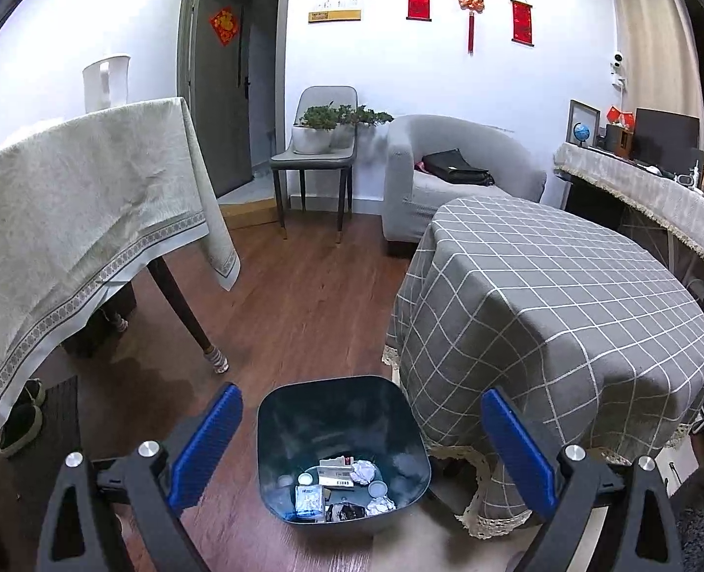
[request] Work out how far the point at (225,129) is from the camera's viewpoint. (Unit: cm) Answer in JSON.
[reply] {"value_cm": 224.5}
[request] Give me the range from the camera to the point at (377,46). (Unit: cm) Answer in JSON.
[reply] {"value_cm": 134.5}
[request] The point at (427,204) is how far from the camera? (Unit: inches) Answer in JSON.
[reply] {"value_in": 47.1}
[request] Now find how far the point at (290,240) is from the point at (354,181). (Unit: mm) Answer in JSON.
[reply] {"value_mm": 605}
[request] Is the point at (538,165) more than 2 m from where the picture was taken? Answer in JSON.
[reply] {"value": false}
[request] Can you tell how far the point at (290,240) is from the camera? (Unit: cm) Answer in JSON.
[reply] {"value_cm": 156.3}
